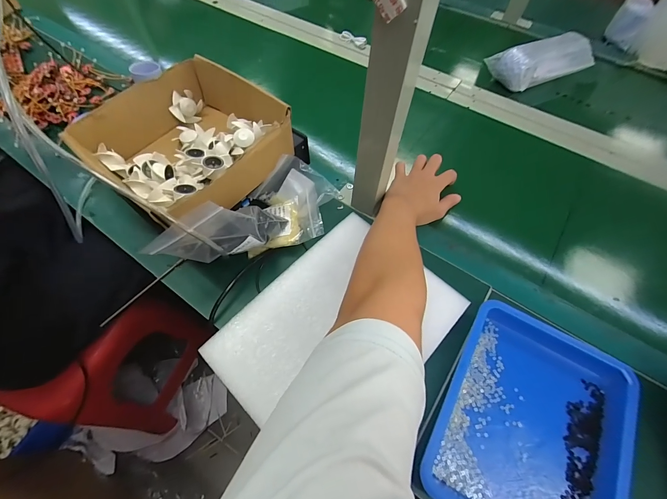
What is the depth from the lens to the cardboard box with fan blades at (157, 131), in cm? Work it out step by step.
Edge pixels: (118, 188), (245, 79)
True span parallel to the image plane ≈ 21.8 cm
Apparent span = √((245 − 118)² + (188 − 79)²) = 167 px
Focal length ≈ 290 px
Depth = focal length × true span / apparent span = 290 × 21.8 / 167 = 37.9 cm
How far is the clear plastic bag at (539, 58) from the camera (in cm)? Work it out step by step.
Edge pixels: (492, 77), (589, 41)
True span parallel to the image plane ≈ 22.1 cm
Apparent span = √((589 − 492)² + (77 − 41)²) = 103 px
Depth = focal length × true span / apparent span = 290 × 22.1 / 103 = 62.2 cm
